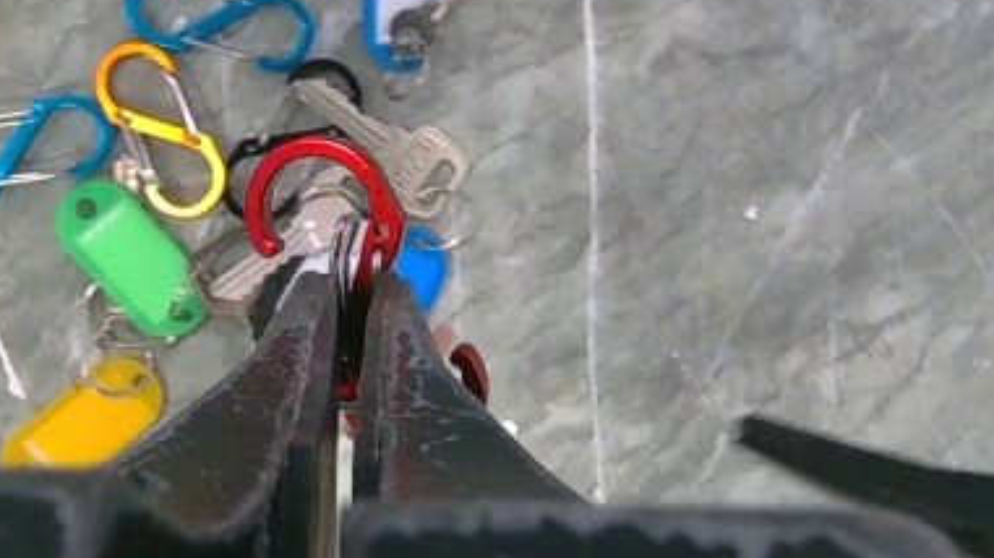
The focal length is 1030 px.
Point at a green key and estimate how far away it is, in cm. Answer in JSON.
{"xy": [105, 228], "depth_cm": 27.5}
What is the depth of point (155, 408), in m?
0.28
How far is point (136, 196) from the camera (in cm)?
28.0
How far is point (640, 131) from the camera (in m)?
0.30
